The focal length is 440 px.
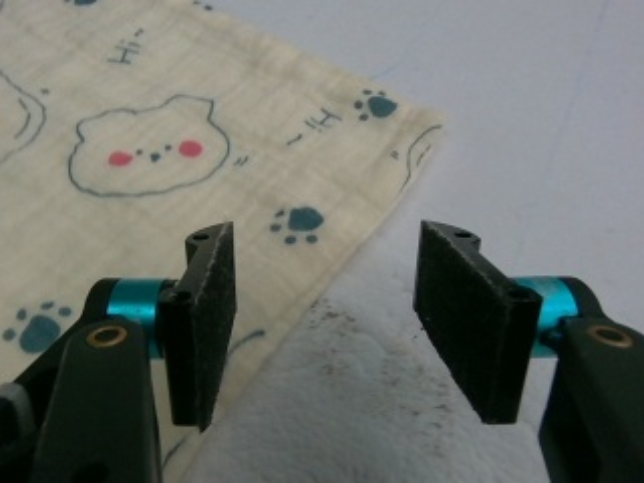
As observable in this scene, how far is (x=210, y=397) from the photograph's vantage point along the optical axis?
0.08 metres

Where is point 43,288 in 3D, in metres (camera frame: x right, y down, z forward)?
(-0.079, 0.013, 0.117)

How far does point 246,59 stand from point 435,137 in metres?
0.09

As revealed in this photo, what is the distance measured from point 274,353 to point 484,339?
0.192ft

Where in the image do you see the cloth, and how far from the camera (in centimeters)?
(57, 182), 13.7 centimeters

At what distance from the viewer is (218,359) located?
8.3cm

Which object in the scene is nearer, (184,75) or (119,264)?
(119,264)

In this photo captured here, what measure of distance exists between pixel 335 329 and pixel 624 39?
0.692 feet

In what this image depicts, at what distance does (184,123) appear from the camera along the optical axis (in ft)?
0.52

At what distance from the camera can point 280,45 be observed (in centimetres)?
19.1

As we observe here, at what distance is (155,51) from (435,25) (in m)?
0.13

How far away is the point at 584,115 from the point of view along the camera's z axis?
0.19 meters

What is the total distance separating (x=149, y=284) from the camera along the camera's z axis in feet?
0.25

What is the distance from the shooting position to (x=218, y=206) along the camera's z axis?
141 mm

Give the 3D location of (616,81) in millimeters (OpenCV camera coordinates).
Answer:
(128, -70, 203)

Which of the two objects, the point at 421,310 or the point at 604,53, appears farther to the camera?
the point at 604,53

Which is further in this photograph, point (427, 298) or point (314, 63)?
point (314, 63)

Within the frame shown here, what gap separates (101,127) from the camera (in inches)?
6.02
